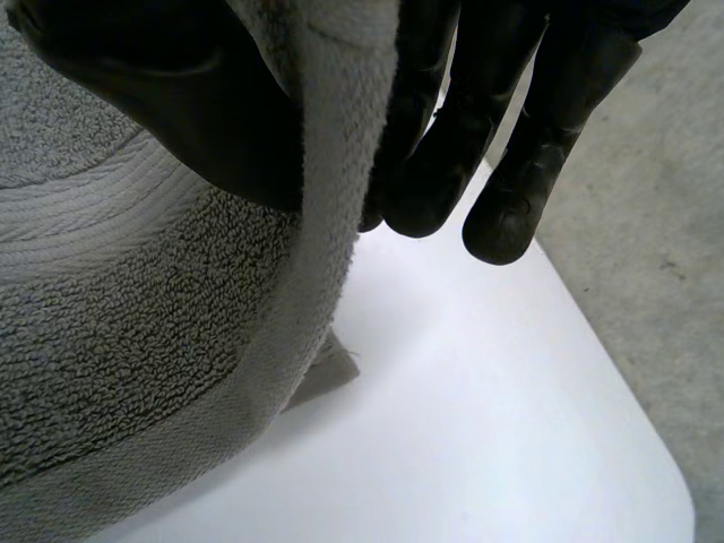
The camera sees the spot at (317, 514) at a depth of 18.6 centimeters.
Depth comparison of the spot at (373, 239) and the spot at (585, 455): the farther is the spot at (585, 455).
The spot at (425, 344) is more remote from the camera than the spot at (270, 464) by 10.8 centimeters.
The camera's distance to the spot at (668, 477) comes out to 46.8 centimeters.
The depth of the spot at (541, 252) is 55.7 centimeters.
Measured point to point, the spot at (317, 514) and the spot at (541, 252) are 46.2 centimeters apart.
The straight-line distance between the spot at (373, 239) and the spot at (585, 455) is 25.5 centimeters.
